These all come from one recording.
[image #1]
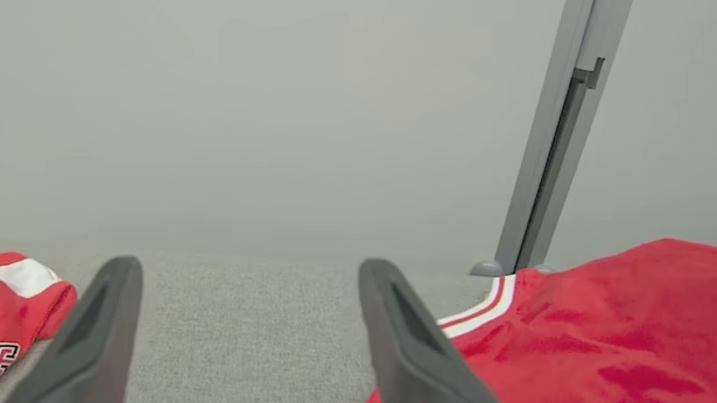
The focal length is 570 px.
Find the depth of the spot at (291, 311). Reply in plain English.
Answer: Roughly 37cm.
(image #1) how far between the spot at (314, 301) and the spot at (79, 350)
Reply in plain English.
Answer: Somewhere around 32cm.
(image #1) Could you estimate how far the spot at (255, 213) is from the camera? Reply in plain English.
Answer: 72cm from the camera.
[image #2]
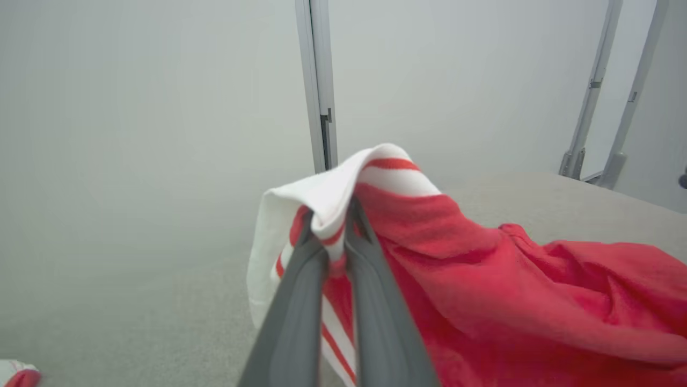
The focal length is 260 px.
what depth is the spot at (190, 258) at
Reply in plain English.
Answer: It's about 65cm away.
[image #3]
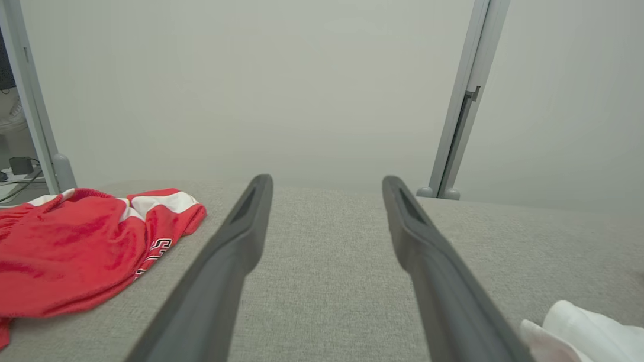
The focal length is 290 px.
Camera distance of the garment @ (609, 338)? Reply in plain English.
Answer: It's 19cm away.
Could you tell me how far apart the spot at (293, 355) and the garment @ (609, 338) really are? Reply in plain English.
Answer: That's roughly 23cm.
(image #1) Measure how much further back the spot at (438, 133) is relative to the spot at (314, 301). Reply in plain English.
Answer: Depth difference is 32cm.
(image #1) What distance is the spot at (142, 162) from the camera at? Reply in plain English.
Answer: I'd say 69cm.
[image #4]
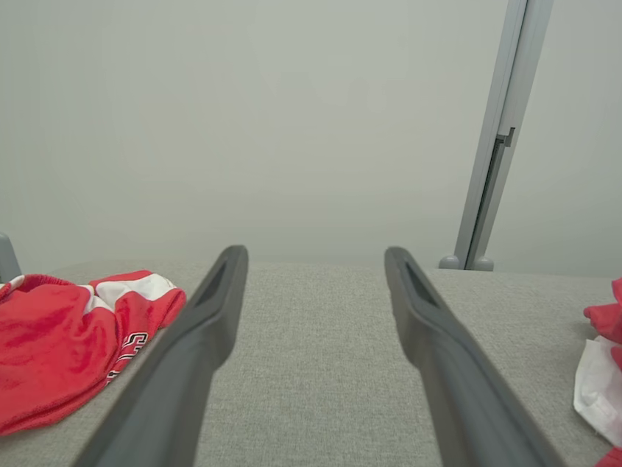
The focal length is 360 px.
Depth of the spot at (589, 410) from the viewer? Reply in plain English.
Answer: It's roughly 24cm from the lens.
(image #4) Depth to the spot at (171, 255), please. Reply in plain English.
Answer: Its depth is about 78cm.
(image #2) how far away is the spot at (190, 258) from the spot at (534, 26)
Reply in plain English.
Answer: Estimated: 117cm.
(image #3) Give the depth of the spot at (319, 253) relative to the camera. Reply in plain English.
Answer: It's 31cm away.
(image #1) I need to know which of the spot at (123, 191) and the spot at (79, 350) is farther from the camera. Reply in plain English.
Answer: It would be the spot at (123, 191).
